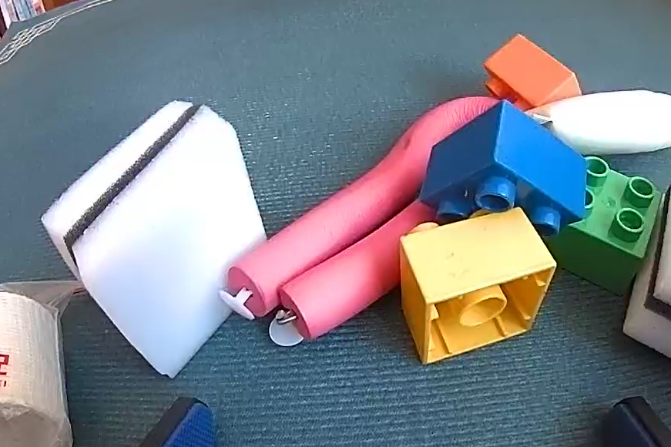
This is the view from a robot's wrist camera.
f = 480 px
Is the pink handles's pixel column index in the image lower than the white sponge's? no
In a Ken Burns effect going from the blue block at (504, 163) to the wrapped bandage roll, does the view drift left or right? left
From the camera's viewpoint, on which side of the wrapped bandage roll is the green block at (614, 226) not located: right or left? left
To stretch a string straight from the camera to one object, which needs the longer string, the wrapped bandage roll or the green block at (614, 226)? the green block
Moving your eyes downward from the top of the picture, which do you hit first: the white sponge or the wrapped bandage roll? the white sponge
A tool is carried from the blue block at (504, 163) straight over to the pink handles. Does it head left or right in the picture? left
